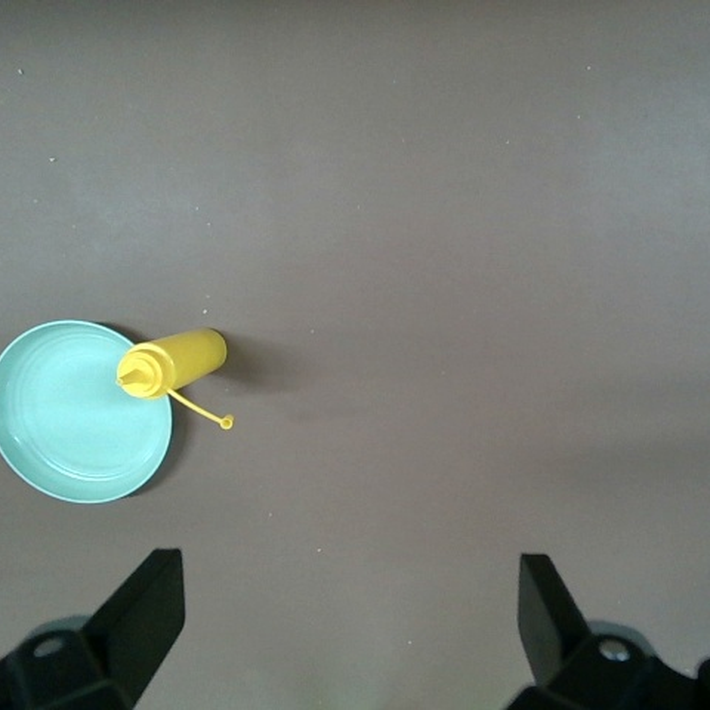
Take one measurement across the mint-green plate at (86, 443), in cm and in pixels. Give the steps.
True size ≈ 19.9 cm
Opposite edges: (23, 333), (127, 493)
Apparent size = √((127 - 23)² + (493 - 333)²) = 191 px
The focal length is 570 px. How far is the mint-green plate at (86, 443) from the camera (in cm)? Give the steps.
Depth = focal length · true size / apparent size = 570 · 19.9 / 191 = 59.4 cm
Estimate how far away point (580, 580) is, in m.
0.636
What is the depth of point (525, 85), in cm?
55.8
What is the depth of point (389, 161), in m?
0.574
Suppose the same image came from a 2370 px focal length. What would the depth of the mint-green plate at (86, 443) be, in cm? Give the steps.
Depth = focal length · true size / apparent size = 2370 · 19.9 / 191 = 246.9 cm
